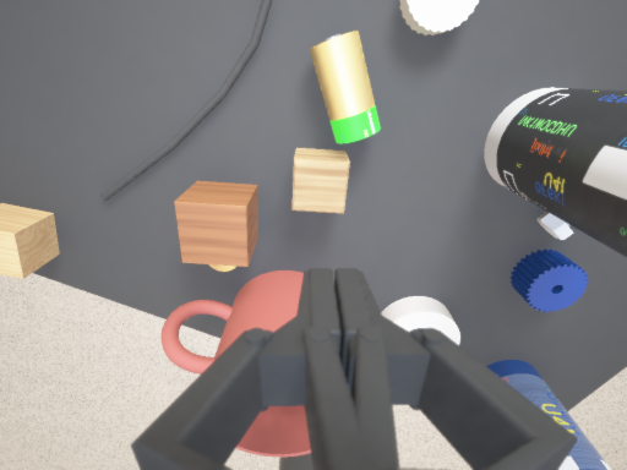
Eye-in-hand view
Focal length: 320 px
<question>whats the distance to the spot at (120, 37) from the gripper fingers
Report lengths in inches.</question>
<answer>About 7.1 in from the spot at (120, 37).</answer>
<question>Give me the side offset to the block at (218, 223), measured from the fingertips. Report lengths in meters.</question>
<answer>It comes to 0.059 m to the left.</answer>
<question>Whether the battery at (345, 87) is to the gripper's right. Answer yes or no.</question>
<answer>yes</answer>
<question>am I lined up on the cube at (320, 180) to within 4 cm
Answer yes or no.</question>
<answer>yes</answer>
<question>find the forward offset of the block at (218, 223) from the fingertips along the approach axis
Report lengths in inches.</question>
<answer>3.0 in from the fingertips.</answer>
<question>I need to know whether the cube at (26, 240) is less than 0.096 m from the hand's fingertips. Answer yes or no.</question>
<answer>no</answer>
